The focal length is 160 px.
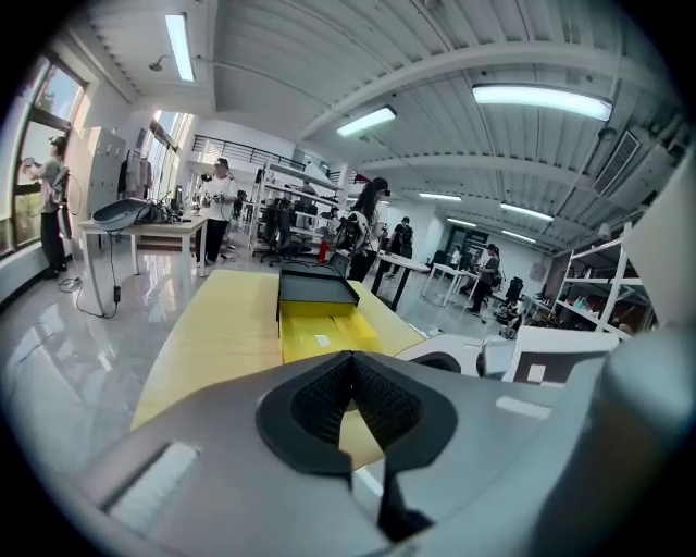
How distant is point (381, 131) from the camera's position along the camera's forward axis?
4.816m

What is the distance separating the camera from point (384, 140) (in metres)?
5.470

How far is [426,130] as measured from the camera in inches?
159.23

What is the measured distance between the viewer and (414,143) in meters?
5.047

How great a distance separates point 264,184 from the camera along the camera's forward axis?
5349 millimetres

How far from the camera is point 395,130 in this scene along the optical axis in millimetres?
4546

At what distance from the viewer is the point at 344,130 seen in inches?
171.77

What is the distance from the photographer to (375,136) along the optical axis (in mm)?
5265

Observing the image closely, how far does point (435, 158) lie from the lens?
220.08 inches
